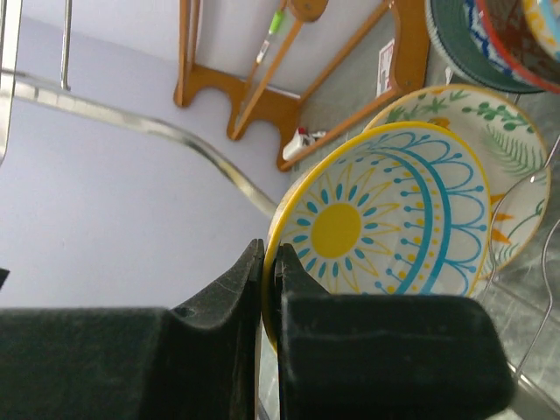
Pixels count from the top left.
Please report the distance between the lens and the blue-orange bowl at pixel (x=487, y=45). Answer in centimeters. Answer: 15.9
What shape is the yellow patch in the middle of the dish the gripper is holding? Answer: A round circle
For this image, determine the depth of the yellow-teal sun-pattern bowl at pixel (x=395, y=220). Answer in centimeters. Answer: 18.0
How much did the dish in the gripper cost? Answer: Can't tell from the photo
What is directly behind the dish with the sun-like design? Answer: A dish decorated with green leaves is behind it.
